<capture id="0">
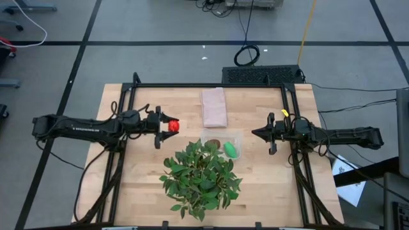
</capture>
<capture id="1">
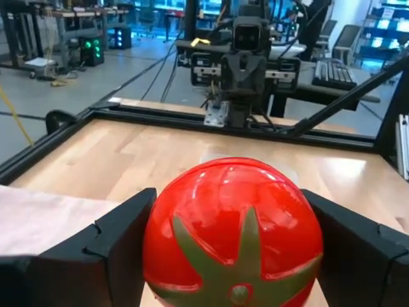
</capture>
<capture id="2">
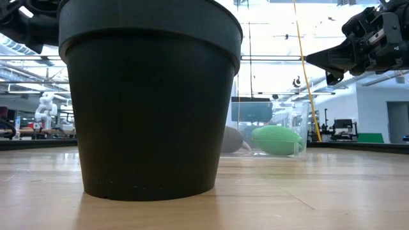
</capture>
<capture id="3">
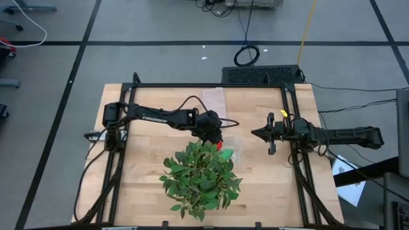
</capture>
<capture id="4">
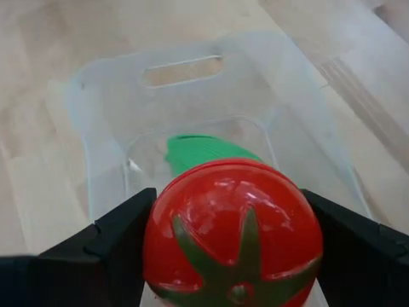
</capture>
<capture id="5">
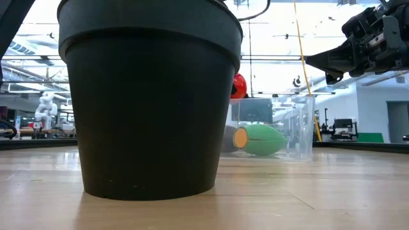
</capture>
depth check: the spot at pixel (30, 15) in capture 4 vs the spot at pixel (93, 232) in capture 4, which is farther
The spot at pixel (30, 15) in capture 4

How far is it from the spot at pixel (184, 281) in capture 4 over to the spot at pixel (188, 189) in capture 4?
0.02 m

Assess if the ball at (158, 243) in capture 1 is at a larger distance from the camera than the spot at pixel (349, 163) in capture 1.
No

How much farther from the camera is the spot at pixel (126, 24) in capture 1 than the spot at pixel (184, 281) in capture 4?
4.73 m

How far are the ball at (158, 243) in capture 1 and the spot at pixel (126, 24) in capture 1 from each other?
5.42 m

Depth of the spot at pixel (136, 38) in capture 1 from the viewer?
5.16 m

